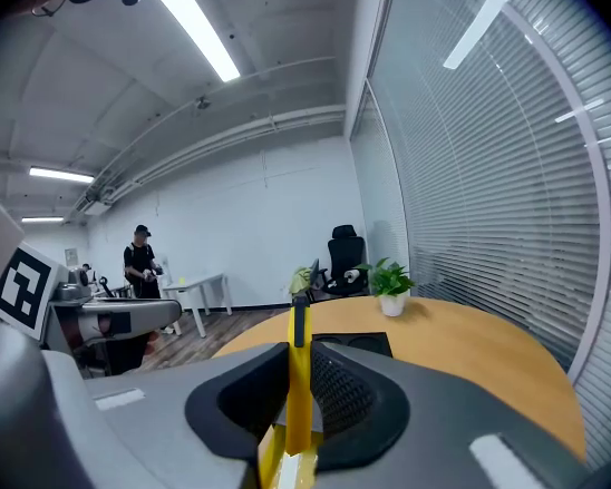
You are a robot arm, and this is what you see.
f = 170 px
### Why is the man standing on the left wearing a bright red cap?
His cap isn't bright red; it is dark.

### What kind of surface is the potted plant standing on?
It is standing on a tabletop with a light wood colour and a curved edge.

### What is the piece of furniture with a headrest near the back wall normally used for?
It is normally used for sitting on, such as when working at a desk.

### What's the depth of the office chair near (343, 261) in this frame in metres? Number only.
2.26

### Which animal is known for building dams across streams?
Beavers are known for building dams across streams.

